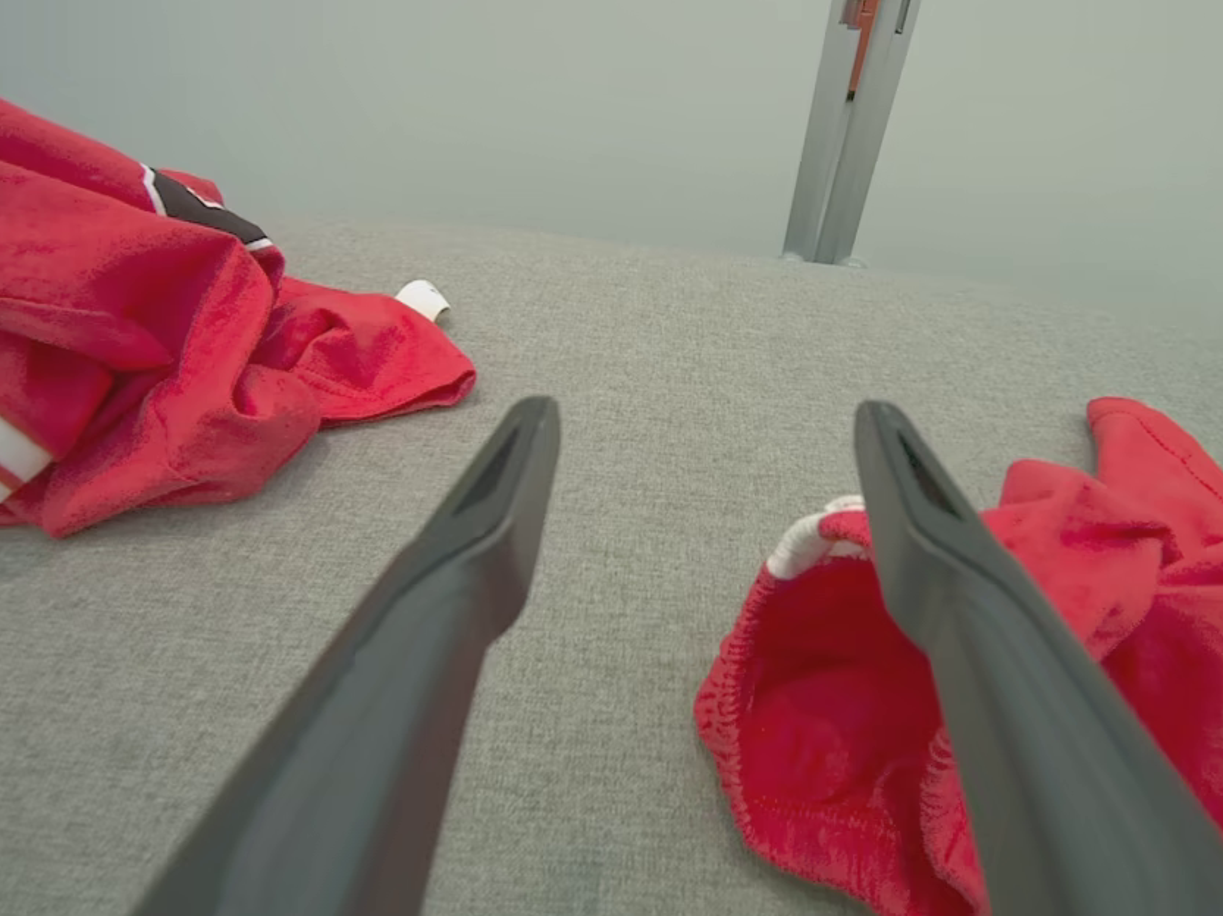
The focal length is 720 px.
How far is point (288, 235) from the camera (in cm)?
40.0
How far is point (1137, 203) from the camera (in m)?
0.740
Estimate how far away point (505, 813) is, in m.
0.166
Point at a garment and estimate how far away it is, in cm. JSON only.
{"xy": [34, 325], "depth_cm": 18.1}
